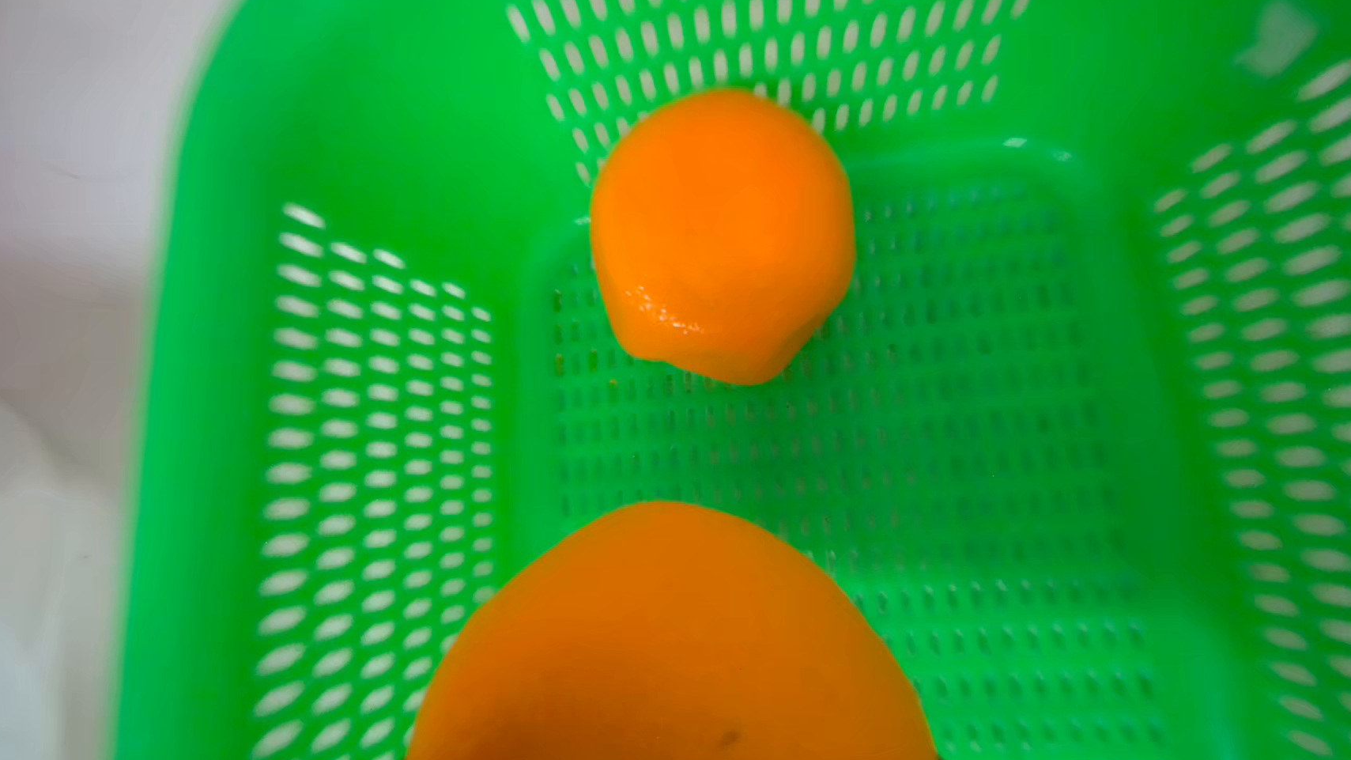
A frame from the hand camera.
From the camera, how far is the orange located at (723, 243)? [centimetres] 13.4 cm
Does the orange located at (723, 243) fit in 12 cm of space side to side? Yes
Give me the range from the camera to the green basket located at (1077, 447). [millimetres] 158 mm
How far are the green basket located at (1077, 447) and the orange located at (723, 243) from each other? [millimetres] 121 mm
